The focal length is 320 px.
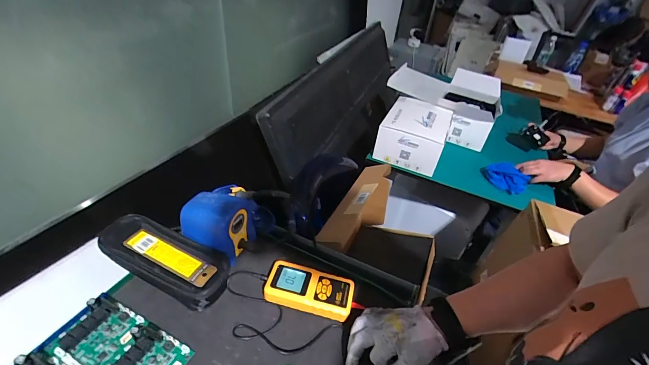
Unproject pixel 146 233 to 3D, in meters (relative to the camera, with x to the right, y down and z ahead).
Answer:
(-0.309, 0.088, 0.563)

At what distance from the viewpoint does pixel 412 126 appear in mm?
968

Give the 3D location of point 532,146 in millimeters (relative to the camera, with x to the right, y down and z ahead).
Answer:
(740, -126, 1151)

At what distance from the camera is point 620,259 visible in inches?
8.40

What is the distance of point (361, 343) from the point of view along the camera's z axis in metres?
0.45

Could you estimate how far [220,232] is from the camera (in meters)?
0.54

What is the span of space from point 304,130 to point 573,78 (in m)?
1.60

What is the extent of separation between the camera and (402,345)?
0.43m

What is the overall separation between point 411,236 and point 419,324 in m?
0.61

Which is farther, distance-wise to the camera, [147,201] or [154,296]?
[147,201]

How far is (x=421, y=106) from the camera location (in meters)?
1.07

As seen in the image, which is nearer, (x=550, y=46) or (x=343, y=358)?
(x=343, y=358)

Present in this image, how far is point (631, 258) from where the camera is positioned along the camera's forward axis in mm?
208

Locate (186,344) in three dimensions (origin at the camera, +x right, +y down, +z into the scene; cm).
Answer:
(-20.1, 23.5, 47.1)

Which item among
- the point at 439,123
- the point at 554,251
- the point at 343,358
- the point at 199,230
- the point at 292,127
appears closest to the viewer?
the point at 554,251

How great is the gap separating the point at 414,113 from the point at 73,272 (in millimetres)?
984

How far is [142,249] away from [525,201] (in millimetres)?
1023

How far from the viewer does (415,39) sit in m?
1.97

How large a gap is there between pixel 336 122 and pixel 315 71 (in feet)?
0.75

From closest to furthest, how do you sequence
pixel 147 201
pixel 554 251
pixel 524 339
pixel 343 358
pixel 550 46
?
pixel 524 339 → pixel 554 251 → pixel 343 358 → pixel 147 201 → pixel 550 46

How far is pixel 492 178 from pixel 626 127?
17.98 inches

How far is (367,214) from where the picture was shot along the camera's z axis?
108.8cm
